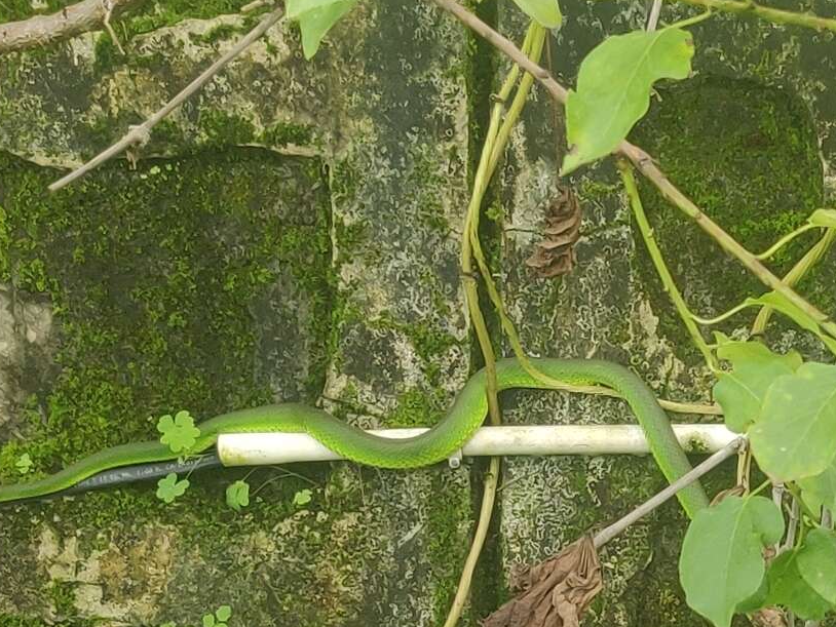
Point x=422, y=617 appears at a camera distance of 1.39 m.
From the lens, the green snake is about 1.34 m away.
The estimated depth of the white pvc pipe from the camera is 1.34 m.
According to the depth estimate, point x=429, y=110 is 1.32 m from the camera.
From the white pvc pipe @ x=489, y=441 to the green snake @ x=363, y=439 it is 0.11 m.
